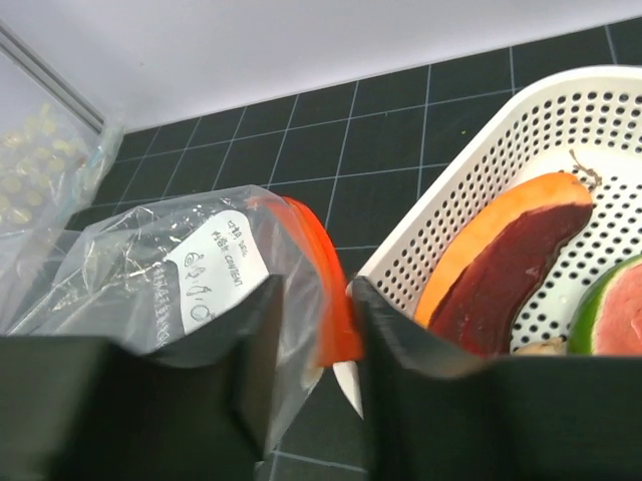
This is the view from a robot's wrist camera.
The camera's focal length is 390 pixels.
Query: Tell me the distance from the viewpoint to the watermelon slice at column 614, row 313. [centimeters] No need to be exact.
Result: 27 cm.
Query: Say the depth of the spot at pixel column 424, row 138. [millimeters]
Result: 487 mm.
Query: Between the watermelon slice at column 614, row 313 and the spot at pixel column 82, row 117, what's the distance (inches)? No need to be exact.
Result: 36 in.
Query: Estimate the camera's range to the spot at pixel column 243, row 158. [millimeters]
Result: 611 mm.
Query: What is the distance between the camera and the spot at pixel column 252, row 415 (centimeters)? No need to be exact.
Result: 10 cm.
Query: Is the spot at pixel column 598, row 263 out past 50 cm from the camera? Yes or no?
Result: No.
